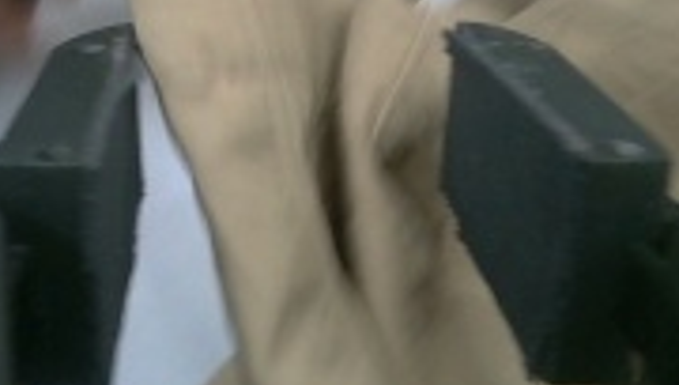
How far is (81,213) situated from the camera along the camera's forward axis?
0.251 feet

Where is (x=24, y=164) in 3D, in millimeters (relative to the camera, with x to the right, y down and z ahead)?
(-30, -3, 75)

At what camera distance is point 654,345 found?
0.260ft

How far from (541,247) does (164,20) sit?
0.092 m

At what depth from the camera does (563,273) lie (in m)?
0.084

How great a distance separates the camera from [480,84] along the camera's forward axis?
99 mm

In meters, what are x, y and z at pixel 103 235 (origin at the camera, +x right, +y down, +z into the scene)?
(-0.024, 0.004, 0.082)

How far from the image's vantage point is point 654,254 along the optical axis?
80 millimetres

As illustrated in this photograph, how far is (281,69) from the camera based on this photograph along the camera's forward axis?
0.161 m

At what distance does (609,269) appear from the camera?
8.3 centimetres

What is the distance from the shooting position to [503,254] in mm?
96

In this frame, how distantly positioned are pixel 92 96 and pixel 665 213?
60 mm

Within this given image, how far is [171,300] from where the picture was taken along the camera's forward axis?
0.204m

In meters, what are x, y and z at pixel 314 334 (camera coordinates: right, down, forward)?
(-0.005, 0.027, 0.162)
